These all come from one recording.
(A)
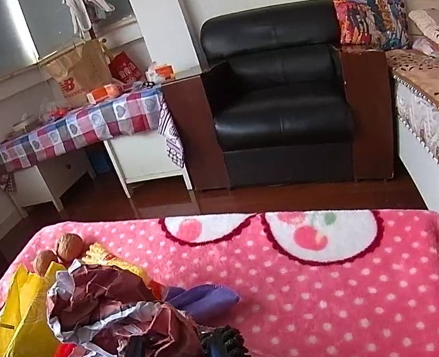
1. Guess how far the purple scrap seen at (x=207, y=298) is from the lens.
Around 0.24 m.
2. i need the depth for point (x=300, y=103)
Around 1.29 m.
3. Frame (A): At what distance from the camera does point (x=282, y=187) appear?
Around 1.44 m.
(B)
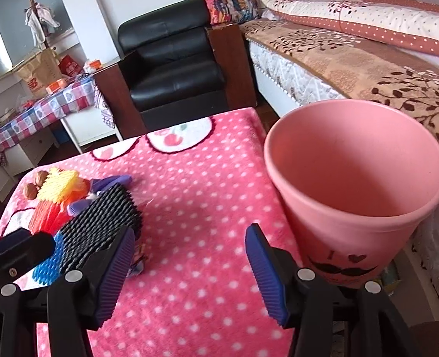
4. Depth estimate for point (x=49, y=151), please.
Around 1.82 m.
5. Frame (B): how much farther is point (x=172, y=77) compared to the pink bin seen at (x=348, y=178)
Around 0.92 m.
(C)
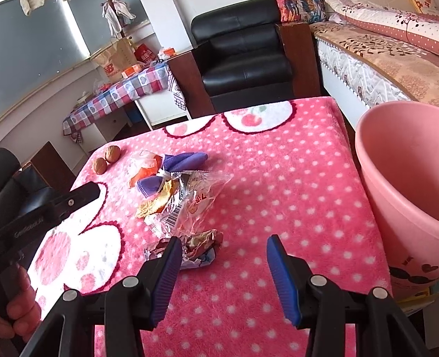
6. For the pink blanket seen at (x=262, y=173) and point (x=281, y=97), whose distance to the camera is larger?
Point (x=281, y=97).
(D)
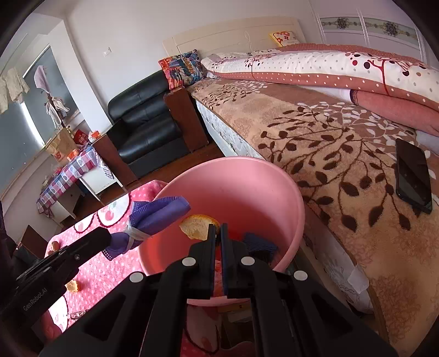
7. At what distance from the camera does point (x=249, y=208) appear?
Around 0.32 m.
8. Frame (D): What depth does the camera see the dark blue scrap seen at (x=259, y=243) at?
Around 0.36 m.
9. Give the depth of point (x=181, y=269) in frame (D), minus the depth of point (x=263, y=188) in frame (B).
-0.18 m.
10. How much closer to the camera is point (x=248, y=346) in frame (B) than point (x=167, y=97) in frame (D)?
0.95 m.
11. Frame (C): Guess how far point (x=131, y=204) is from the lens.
Around 0.28 m.
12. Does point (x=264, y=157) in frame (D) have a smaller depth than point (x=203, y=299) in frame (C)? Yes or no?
No.
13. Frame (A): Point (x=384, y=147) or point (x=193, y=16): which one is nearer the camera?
Point (x=384, y=147).
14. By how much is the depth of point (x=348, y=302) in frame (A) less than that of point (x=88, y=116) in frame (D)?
1.19 m.
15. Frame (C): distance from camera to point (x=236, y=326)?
Around 0.13 m.
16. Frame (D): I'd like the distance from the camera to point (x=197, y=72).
Around 1.38 m.
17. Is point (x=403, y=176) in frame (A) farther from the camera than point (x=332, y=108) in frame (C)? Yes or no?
Yes.
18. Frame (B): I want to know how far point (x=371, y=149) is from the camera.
Around 0.31 m.
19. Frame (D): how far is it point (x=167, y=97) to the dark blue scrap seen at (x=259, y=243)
Around 1.17 m.
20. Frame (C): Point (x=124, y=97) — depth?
Around 1.47 m.
